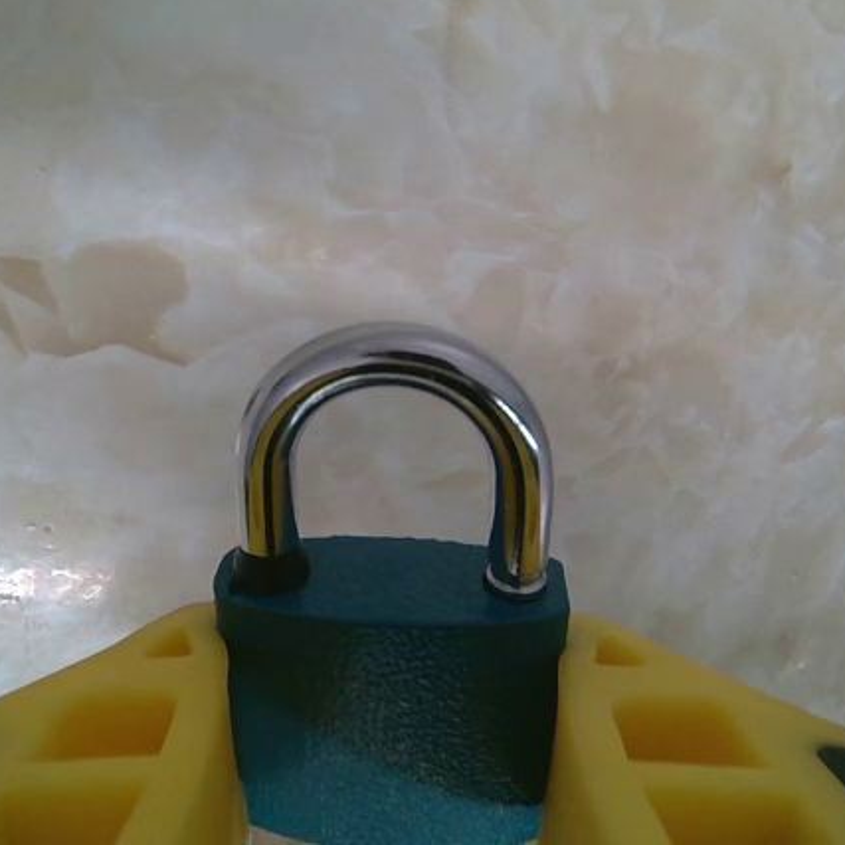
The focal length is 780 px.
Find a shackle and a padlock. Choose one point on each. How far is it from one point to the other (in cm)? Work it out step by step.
Shackle: at (367, 355), depth ≈ 7.7 cm
Padlock: at (392, 661), depth ≈ 7.7 cm
Gap in the image plane ≈ 3.0 cm
Depth gap = 7.7 - 7.7 = 0.0 cm
Distance = √(gap in the image plane² + depth gap²) = √(3.0² + 0.0²) = 3.0 cm
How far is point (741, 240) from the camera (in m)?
0.26
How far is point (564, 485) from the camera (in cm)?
25.3
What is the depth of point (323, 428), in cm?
20.5
